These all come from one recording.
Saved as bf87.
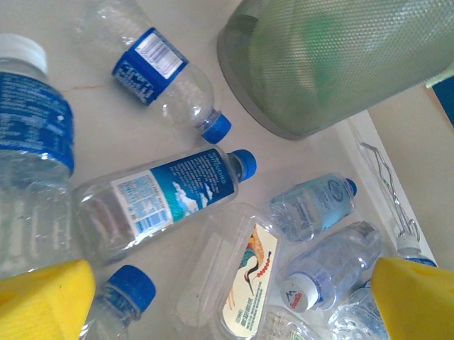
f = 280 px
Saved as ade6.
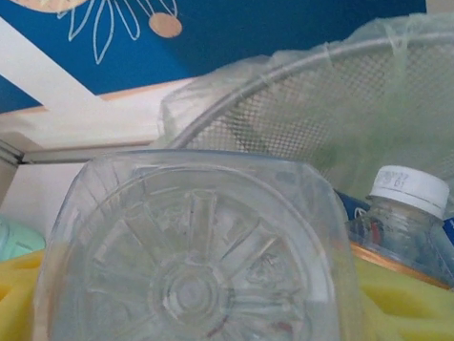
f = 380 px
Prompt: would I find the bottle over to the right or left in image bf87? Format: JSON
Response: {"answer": "right"}

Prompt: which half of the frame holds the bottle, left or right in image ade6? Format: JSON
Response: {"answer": "right"}

